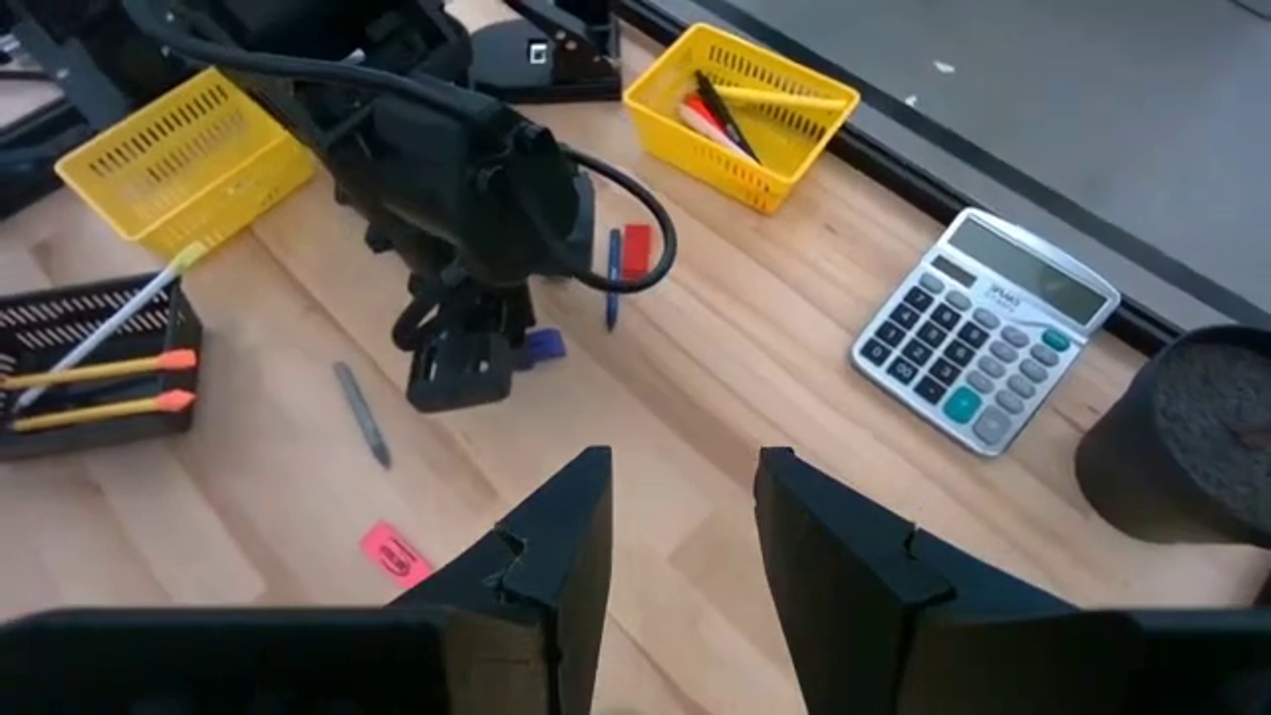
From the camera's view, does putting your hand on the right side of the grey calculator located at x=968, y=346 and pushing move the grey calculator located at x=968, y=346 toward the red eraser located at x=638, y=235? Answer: Yes
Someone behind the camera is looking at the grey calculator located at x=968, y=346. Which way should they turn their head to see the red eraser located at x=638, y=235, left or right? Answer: Left
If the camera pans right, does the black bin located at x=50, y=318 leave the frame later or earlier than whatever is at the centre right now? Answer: Earlier
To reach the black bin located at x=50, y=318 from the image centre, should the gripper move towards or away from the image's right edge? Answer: Away from
